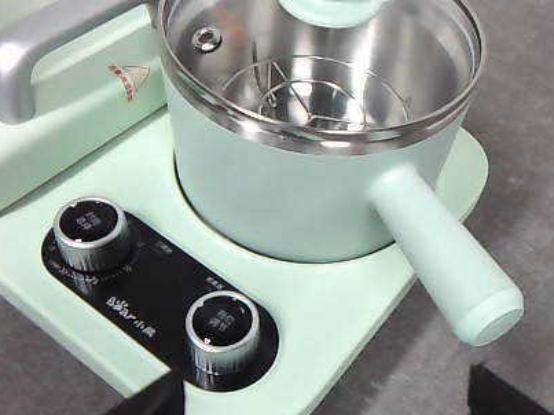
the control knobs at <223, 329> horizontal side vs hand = Left.
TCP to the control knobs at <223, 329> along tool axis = 14.0 cm.
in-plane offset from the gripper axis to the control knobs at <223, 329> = 4.7 cm to the left / 6.6 cm down.
